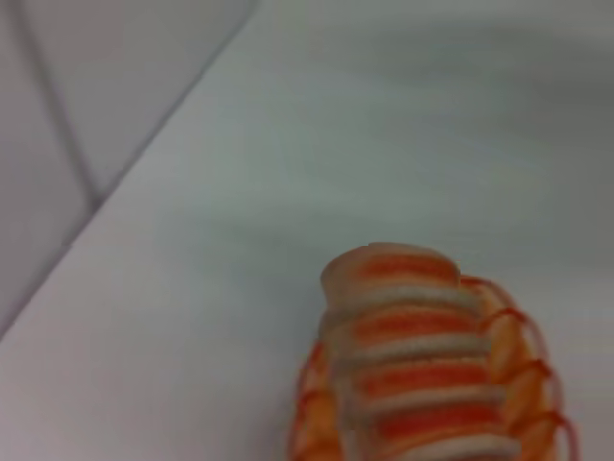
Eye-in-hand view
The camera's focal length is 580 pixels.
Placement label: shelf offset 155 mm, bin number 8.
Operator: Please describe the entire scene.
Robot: A ribbed object with orange-red and pale bands rises from the bottom edge of the photo, with orange, looped or woven-looking material on both sides of it. Behind it is a plain, pale, blurry surface. Grey panels divided by a dark seam occupy the upper left.
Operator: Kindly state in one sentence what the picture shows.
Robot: The picture shows a banded, ribbed object with orange material around it, set against a pale, blurry surface with grey panels in one corner.
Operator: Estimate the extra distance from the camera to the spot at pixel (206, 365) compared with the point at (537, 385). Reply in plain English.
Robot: 2.4 inches.
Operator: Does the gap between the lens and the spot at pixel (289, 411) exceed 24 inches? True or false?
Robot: false
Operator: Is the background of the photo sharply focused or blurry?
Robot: The background is blurry.
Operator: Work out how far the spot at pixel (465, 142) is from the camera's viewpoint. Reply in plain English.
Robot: 18.8 inches from the camera.
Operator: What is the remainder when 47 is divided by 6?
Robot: The remainder is 5.
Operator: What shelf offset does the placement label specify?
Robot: 155 mm
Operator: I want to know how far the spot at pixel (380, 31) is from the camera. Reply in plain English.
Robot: About 22.9 inches.
